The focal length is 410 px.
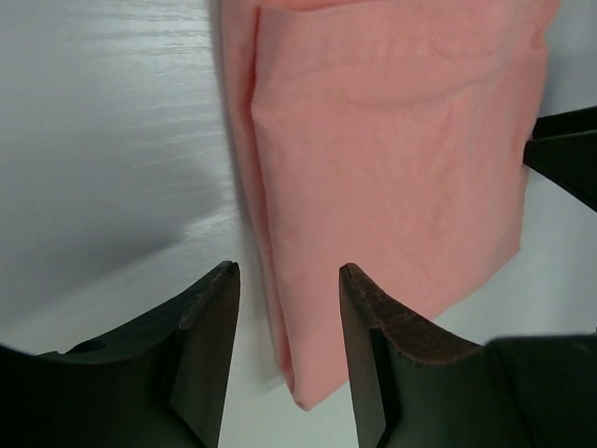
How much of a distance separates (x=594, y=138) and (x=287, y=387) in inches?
8.56

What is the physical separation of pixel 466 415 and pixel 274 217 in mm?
128

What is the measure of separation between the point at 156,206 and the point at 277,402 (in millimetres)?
139

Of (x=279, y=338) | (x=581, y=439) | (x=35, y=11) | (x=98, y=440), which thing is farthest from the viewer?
(x=279, y=338)

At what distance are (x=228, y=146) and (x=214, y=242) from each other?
40 mm

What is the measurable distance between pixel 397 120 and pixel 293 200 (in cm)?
6.3

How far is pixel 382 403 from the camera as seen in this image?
74 mm

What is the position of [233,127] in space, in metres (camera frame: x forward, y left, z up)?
(0.155, 0.025, 0.037)

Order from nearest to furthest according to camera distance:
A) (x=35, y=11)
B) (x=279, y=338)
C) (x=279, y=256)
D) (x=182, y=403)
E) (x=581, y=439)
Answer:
(x=581, y=439) → (x=182, y=403) → (x=35, y=11) → (x=279, y=256) → (x=279, y=338)

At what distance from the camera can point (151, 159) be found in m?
0.143

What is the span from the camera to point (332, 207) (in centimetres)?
18.3

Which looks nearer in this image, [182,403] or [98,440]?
[98,440]

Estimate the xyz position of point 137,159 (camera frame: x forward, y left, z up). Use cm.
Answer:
(14.0, 5.5, 2.2)

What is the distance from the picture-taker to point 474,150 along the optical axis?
221 mm

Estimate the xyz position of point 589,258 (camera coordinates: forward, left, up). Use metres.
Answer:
(0.499, -0.364, -0.043)

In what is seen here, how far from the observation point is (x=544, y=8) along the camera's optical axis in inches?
8.52

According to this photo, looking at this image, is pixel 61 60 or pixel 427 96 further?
pixel 427 96

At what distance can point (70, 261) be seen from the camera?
0.138 metres

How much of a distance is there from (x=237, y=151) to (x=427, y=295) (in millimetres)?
145

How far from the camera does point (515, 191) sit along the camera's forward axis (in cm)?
26.5

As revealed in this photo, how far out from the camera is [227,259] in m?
0.175

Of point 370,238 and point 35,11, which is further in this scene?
point 370,238

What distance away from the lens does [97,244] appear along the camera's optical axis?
141 mm
